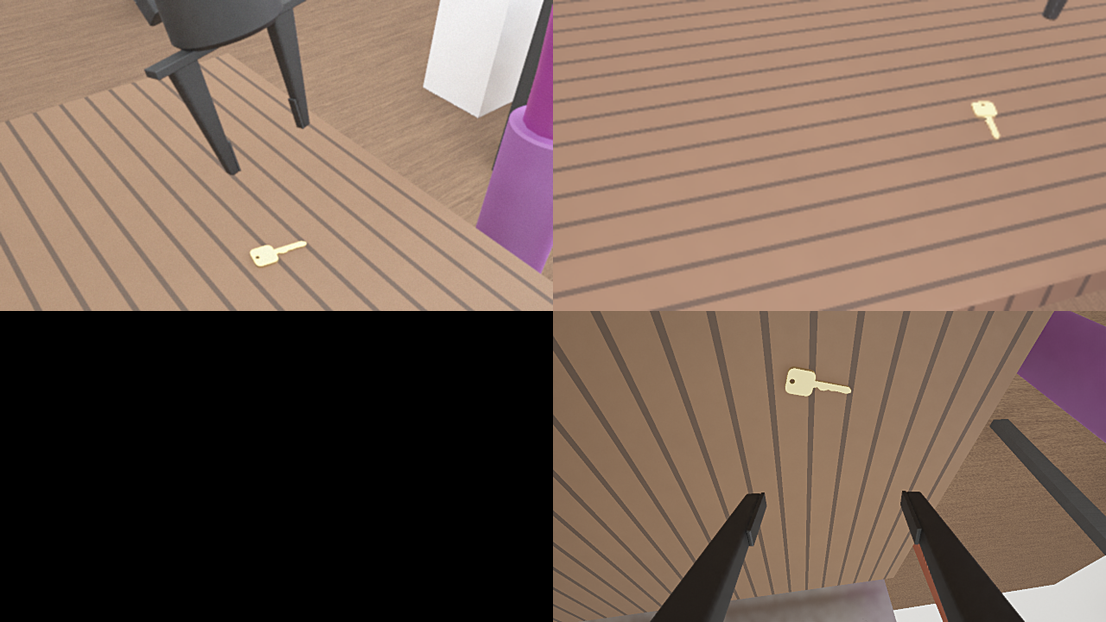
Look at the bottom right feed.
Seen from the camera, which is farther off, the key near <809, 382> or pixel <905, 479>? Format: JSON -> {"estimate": "pixel <905, 479>"}
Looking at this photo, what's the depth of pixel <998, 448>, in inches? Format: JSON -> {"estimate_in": 70.3}
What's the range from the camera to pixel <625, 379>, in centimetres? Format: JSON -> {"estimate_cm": 17.8}
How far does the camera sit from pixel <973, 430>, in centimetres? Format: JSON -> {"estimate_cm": 26.5}
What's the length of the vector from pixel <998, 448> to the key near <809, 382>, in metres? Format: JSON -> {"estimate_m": 1.945}
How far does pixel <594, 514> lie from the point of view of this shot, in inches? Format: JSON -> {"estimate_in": 10.4}
